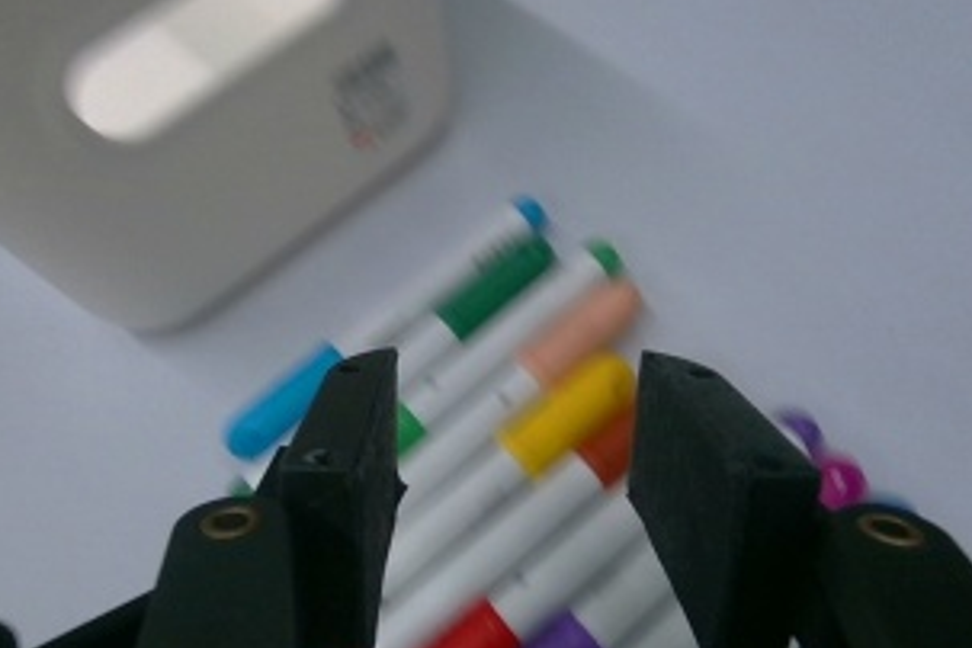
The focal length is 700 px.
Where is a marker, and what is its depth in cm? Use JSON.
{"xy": [277, 409], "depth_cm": 22.7}
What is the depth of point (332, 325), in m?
0.256
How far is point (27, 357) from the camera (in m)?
0.270
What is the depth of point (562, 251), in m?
0.255
